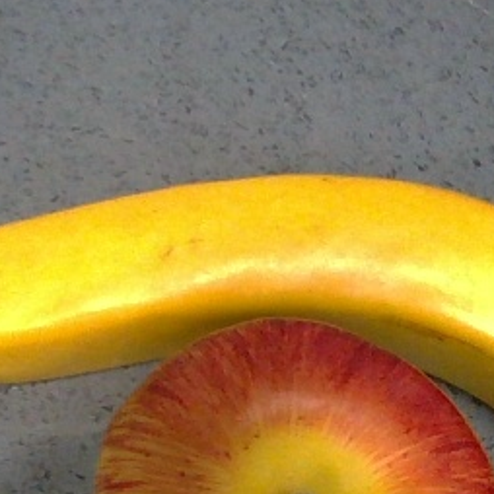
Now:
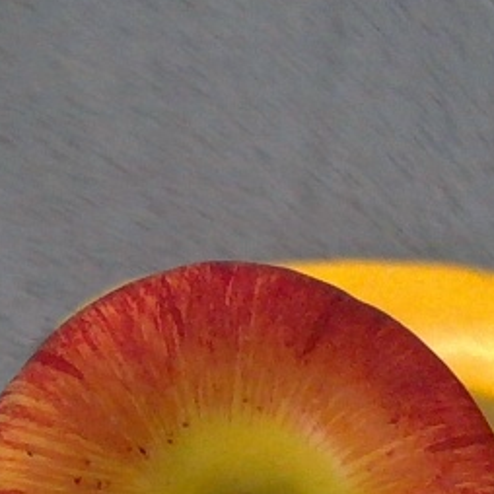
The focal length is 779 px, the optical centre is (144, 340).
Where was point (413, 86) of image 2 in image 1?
out of view
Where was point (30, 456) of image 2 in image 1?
moved
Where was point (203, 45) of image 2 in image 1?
out of view
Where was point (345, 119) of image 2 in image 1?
[178, 42]
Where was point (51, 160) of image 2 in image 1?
out of view
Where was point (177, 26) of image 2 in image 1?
out of view
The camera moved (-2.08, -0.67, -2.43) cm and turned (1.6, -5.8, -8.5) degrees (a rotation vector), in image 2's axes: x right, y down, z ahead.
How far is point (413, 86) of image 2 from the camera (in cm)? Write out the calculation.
Match in image 1: out of view, so can't triangulate
Estimated depth ≈ 27.9 cm
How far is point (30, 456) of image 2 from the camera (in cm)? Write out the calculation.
Match in image 1: it moved, so can't triangulate
Estimated depth ≈ 8.0 cm
